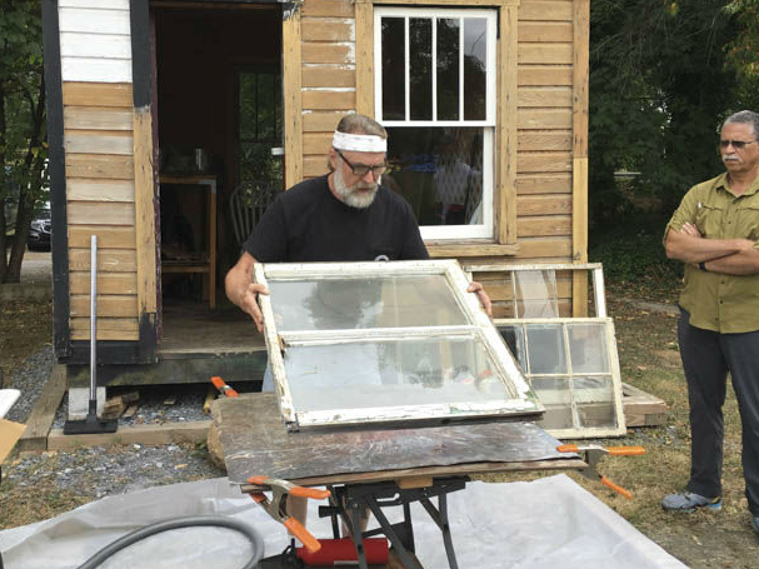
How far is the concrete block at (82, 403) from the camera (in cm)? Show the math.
Edges: (66, 403), (105, 403)
Actual size ≈ 25.6 cm
Apparent size = 105 − 66 = 39 px
Focal length ≈ 800 px
Distance from the camera = focal length × actual size ÷ apparent size = 800 × 25.6 ÷ 39 = 525.1 cm
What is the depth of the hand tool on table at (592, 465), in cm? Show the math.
Edges: (558, 446), (631, 497)
Actual size ≈ 25.1 cm
Apparent size = √((631 − 558)² + (497 − 446)²) = 89 px
Distance from the camera = focal length × actual size ÷ apparent size = 800 × 25.1 ÷ 89 = 225.6 cm
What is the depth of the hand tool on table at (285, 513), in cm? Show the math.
Edges: (247, 480), (329, 495)
Actual size ≈ 21.0 cm
Apparent size = √((329 − 247)² + (495 − 480)²) = 83 px
Distance from the camera = focal length × actual size ÷ apparent size = 800 × 21.0 ÷ 83 = 202.4 cm
